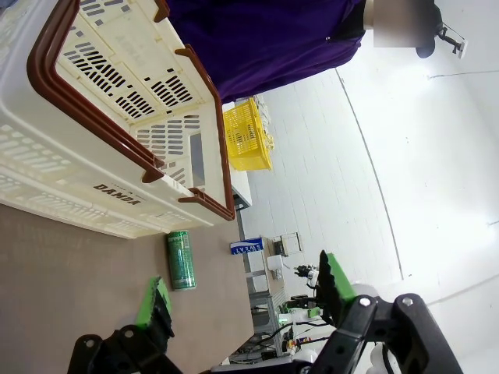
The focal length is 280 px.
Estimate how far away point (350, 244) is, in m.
3.840
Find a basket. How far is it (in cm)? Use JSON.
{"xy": [246, 138], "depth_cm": 137.3}
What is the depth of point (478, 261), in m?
3.021
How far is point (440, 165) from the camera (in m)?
3.496
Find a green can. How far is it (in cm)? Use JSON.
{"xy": [179, 243], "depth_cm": 58.5}
